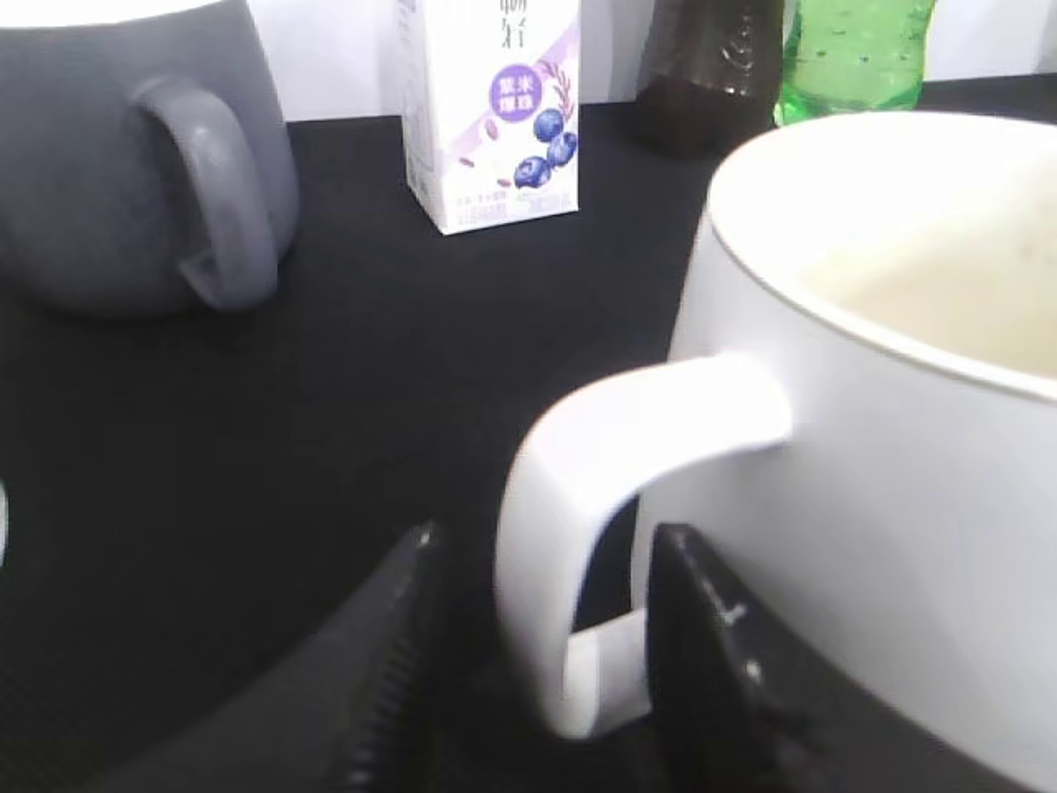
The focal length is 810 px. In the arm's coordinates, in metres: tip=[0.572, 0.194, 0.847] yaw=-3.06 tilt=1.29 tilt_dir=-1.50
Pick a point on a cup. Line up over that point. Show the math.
Cup: pixel (927, 496)
Where the gripper would land: (538, 714)
Error right in the image ≈ 0.035 m
Error up in the image ≈ -0.018 m, ignoring height (the point only appears above the landing spot because of the viewpoint)
Image right, in the arm's axes = (cos(yaw), sin(yaw)) = (cos(-3.06), sin(-3.06)) = (-0.997, -0.082)
Image up, in the arm's axes = (-sin(yaw), cos(yaw)) = (0.082, -0.997)
Move = error right * image right + error up * image up = 0.035 * (-0.997, -0.082) + (-0.018) * (0.082, -0.997) = (-0.036, 0.015) m
Goal = tip + move = (0.572, 0.194) + (-0.036, 0.015) = (0.536, 0.209) m
Distance to move = sqrt((-0.036)^2 + 0.015^2) = 0.039 m
Lined up before the move (within 0.02 m)? 0.039 >= 0.02, so no
